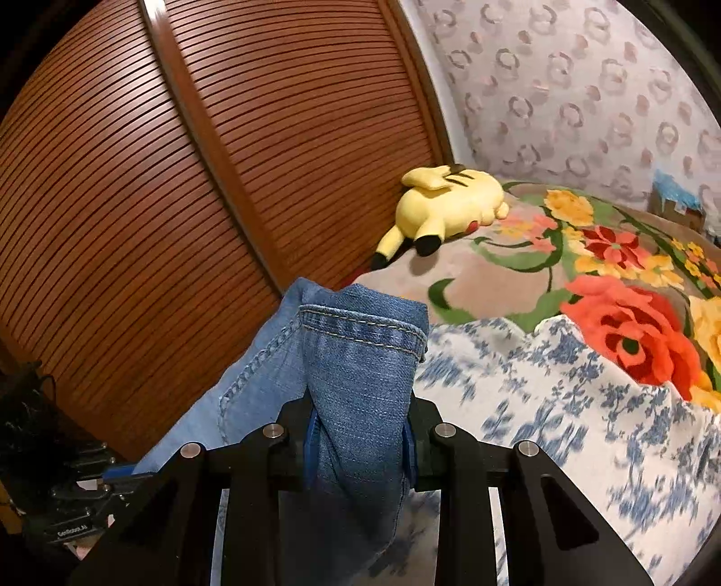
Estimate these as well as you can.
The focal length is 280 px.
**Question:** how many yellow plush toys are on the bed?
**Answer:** just one

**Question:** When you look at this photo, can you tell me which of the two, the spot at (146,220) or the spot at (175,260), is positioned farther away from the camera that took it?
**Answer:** the spot at (175,260)

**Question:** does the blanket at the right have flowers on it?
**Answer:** yes, it does

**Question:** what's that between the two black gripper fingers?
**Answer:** It's a piece of blue denim clothing, likely jeans.

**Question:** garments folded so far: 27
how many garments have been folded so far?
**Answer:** 27 garments have been folded so far.

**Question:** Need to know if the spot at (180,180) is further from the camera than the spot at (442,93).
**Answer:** no

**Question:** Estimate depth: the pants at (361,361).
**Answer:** 3.7 inches

